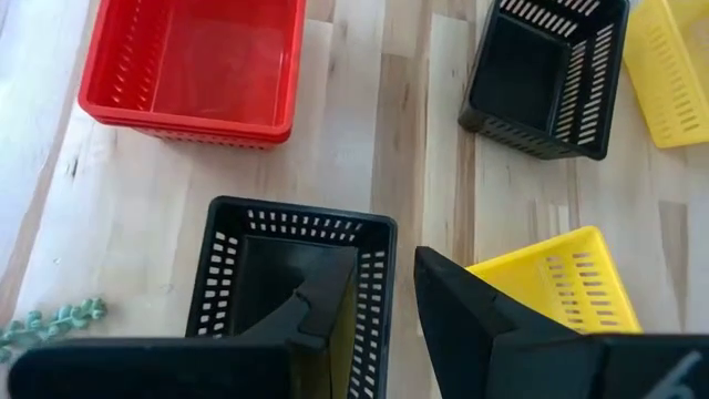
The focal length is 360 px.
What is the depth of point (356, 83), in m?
0.30
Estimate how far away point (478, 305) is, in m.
0.07
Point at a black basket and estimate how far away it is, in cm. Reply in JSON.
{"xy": [540, 98], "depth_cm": 33.3}
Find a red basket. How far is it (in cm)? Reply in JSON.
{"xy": [193, 61], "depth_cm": 27.1}
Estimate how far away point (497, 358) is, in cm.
5.7
